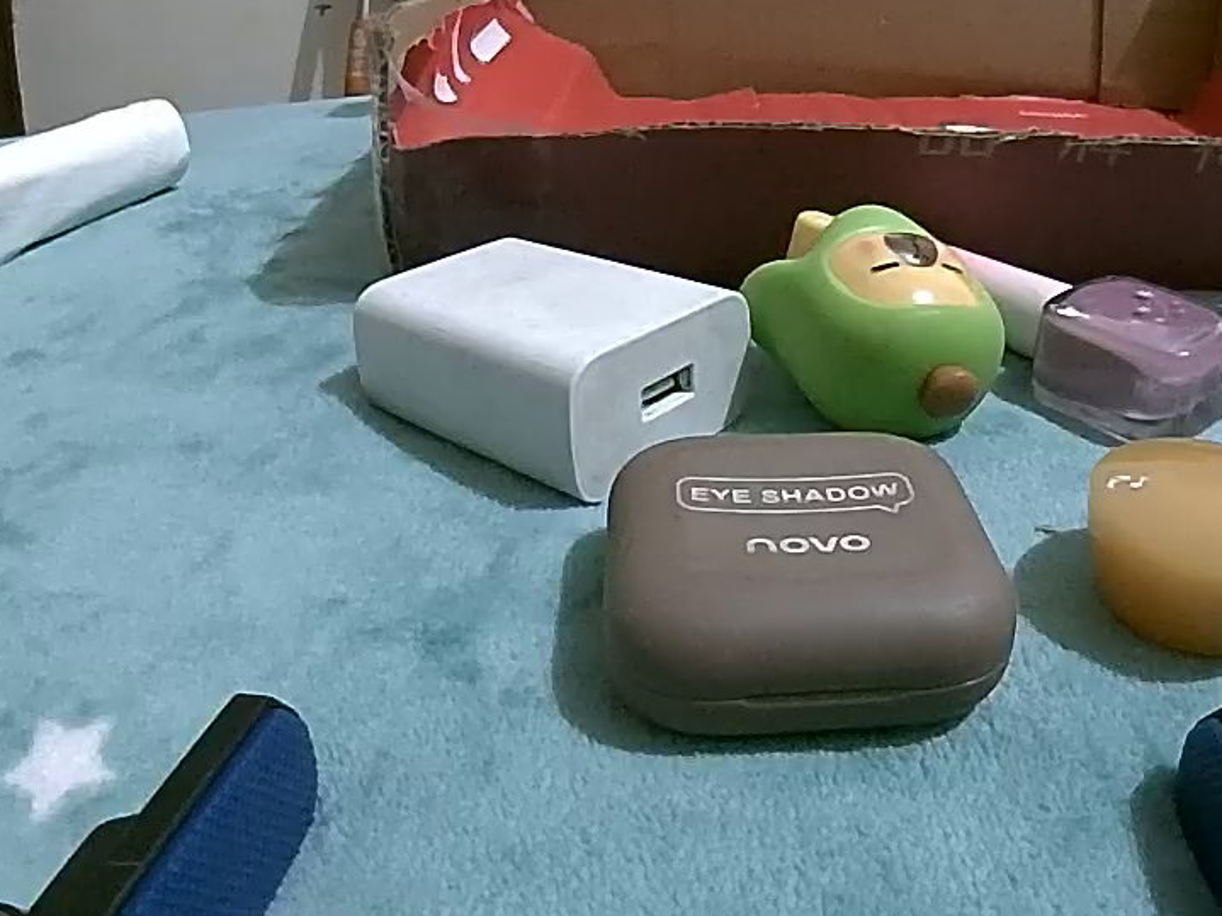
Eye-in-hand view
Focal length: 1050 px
> Which is horizontally closer to the image's left edge, the white charger or the green toy?
The white charger.
> From the camera's angle, does the white charger head right if it's pushed away from the green toy?
No.
